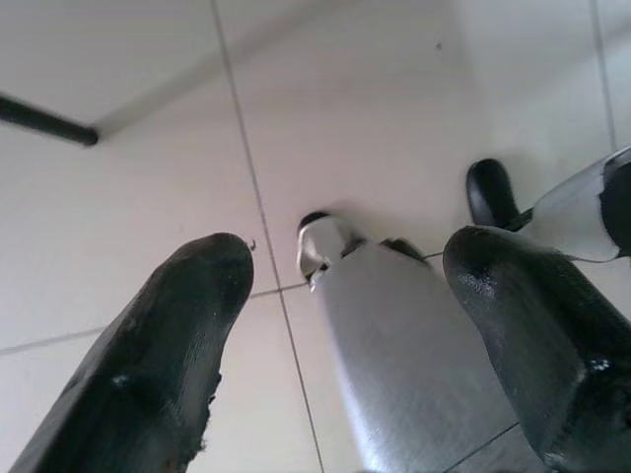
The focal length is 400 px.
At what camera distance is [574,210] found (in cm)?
39.0

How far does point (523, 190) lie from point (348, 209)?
272mm

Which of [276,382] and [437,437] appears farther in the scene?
[276,382]

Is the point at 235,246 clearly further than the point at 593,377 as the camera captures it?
Yes

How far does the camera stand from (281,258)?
60.6cm

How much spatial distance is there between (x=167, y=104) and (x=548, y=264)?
59.9cm

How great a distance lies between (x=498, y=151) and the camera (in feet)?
1.996

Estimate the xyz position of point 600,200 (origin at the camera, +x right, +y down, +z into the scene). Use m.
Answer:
(0.254, -0.028, 0.354)

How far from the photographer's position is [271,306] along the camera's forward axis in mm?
611

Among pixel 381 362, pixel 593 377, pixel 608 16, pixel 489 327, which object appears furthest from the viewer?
pixel 608 16

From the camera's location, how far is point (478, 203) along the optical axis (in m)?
0.611

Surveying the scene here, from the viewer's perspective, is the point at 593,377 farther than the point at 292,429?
No

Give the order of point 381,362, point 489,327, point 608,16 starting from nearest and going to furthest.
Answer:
point 489,327 → point 381,362 → point 608,16

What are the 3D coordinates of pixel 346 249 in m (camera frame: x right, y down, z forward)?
(0.023, 0.014, 0.307)

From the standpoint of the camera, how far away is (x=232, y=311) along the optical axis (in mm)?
92

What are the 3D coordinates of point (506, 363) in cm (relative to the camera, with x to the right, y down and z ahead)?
(3.7, 2.5, 7.7)

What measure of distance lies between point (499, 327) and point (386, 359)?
0.054 m

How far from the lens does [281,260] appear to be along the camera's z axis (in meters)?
0.606

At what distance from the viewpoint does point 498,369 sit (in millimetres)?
81

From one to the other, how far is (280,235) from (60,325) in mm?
359

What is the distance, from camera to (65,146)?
0.576 metres

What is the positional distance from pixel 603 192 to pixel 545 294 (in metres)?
0.359

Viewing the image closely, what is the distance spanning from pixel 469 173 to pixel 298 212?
0.268 metres
